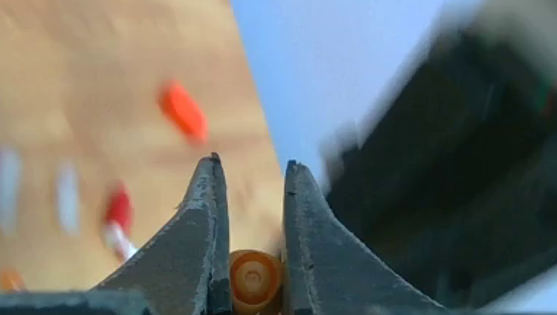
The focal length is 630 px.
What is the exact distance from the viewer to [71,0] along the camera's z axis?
17.64 inches

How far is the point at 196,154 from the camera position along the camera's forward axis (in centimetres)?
56.1

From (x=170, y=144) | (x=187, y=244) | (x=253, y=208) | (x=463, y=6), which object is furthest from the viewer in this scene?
(x=463, y=6)

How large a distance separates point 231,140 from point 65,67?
237mm

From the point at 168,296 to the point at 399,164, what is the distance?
9.7cm

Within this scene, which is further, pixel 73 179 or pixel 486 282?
pixel 73 179

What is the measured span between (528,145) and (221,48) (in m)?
0.549

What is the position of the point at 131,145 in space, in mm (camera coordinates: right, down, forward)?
(-111, -9, 471)

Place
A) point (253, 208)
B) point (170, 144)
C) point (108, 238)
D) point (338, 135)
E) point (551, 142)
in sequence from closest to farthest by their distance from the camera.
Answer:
1. point (551, 142)
2. point (108, 238)
3. point (170, 144)
4. point (253, 208)
5. point (338, 135)

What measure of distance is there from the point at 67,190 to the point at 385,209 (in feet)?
0.917

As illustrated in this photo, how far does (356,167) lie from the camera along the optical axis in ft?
0.553

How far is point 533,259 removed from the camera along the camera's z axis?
0.165 m

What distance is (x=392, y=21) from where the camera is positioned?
0.716 metres

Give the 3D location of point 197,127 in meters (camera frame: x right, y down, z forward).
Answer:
(-0.073, -0.028, 0.565)

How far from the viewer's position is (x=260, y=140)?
0.704 meters

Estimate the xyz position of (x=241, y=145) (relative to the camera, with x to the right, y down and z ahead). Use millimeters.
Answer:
(-39, -13, 656)

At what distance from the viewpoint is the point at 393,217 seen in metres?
0.167

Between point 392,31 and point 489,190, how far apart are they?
58.5 centimetres

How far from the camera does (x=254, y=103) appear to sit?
0.721m

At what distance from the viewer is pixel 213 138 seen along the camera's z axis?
0.602 metres

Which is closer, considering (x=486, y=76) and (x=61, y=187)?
(x=486, y=76)

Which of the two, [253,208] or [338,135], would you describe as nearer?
[253,208]

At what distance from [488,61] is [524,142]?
2.2 centimetres
